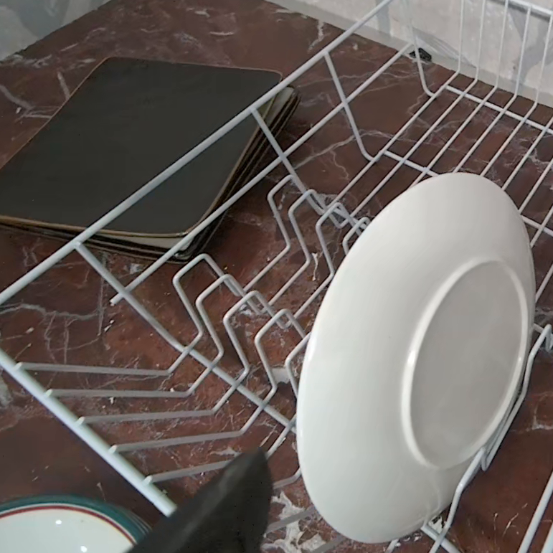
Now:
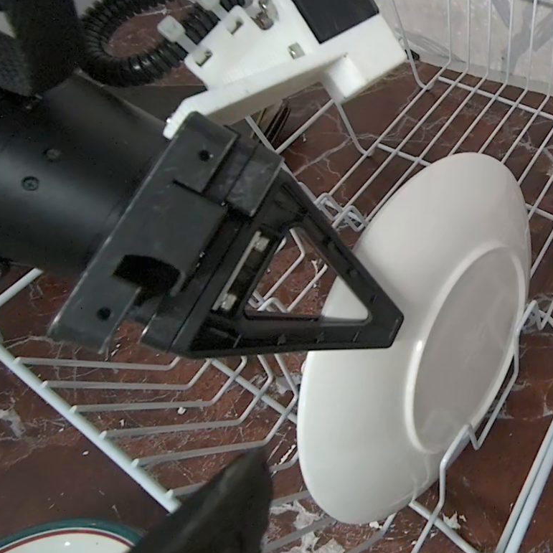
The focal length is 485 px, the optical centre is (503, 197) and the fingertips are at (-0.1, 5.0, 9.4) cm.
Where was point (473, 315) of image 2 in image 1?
[467, 328]
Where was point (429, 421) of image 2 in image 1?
[429, 434]
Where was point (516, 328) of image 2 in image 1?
[521, 347]
